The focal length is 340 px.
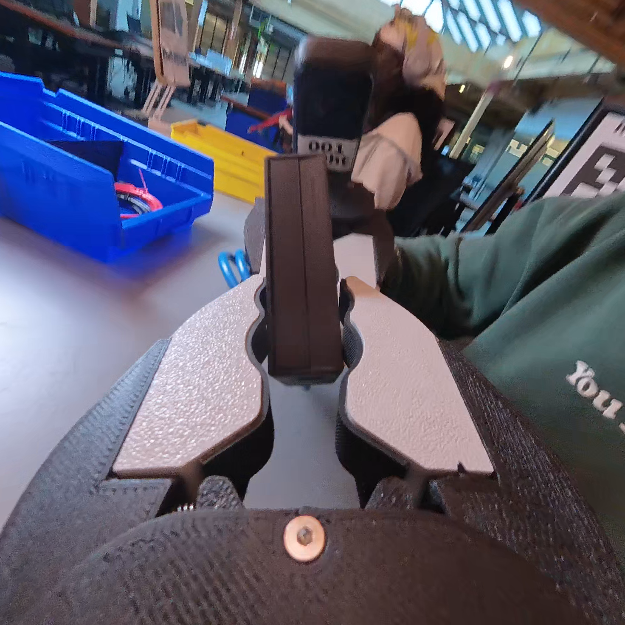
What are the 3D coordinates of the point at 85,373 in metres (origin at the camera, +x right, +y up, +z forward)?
(-0.168, -0.044, 0.251)

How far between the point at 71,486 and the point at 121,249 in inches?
13.72

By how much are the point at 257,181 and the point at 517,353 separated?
0.674m

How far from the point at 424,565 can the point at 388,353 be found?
49 millimetres

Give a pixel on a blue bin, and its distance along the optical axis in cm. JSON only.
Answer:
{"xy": [53, 179], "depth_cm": 31.7}

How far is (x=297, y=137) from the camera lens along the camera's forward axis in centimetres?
21.5

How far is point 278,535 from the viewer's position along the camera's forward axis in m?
0.051

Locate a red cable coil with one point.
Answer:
[135,201]

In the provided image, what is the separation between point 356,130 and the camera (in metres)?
0.206

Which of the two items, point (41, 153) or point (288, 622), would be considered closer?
point (288, 622)

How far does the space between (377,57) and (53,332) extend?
0.296 m

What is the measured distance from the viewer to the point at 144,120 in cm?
91.6

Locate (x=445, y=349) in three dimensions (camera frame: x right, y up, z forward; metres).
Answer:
(0.035, -0.009, 0.092)

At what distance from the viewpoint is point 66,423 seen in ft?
0.716

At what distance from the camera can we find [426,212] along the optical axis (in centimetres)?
129.4

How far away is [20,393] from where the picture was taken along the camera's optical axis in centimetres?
22.1

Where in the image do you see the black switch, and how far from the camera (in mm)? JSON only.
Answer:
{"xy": [300, 232], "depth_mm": 119}

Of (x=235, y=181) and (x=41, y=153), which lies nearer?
(x=41, y=153)

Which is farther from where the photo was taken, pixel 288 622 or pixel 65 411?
pixel 65 411

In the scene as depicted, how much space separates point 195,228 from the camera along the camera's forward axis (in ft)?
1.707
